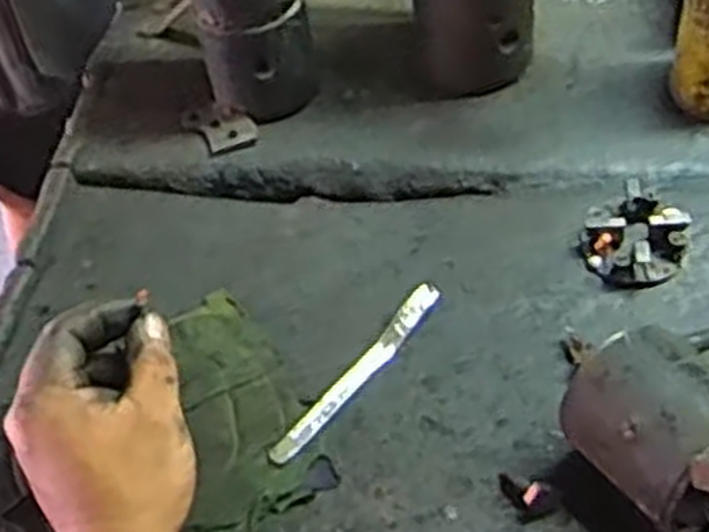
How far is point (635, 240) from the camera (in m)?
0.652
